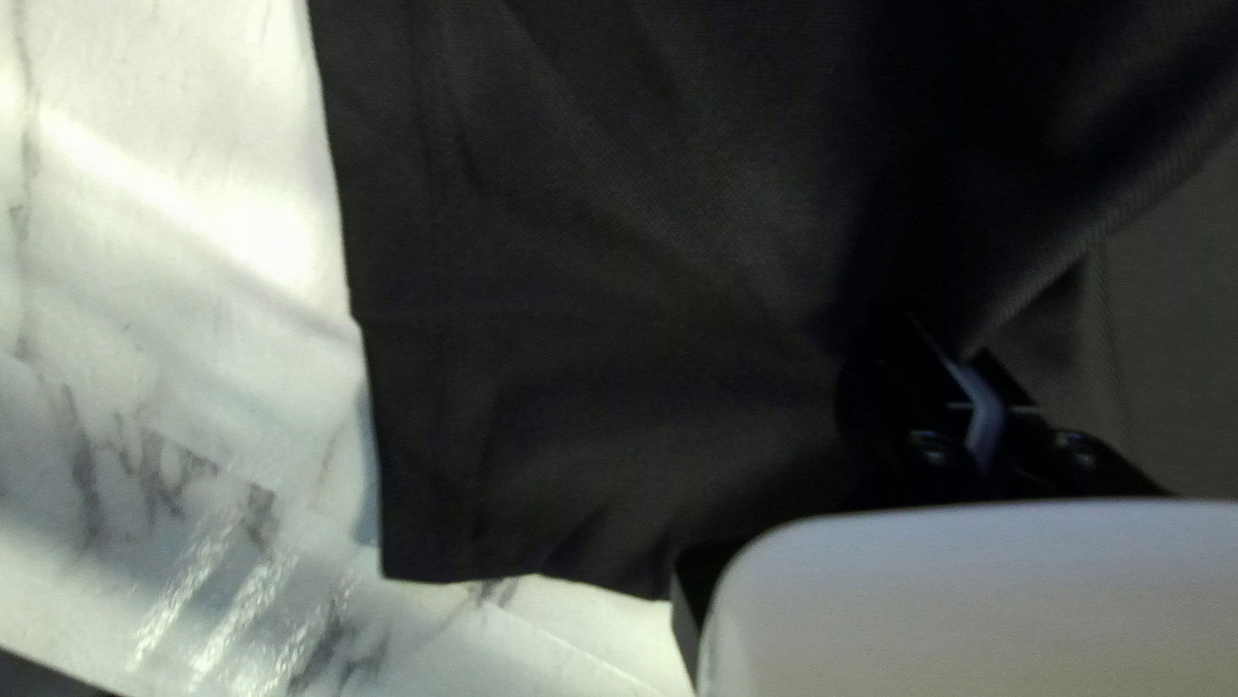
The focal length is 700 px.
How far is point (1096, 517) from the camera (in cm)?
7.7
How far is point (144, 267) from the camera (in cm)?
16.9
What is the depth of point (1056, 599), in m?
0.07
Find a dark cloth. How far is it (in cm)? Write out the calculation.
Location: (655, 177)
Opposite edges: (352, 298), (1111, 298)
Span in pixels = 1111 − 352 = 759 px
Real span ≈ 17.4 cm
Distance from the camera = focal length × real span ÷ span in pixels = 700 × 17.4 ÷ 759 = 16.0 cm
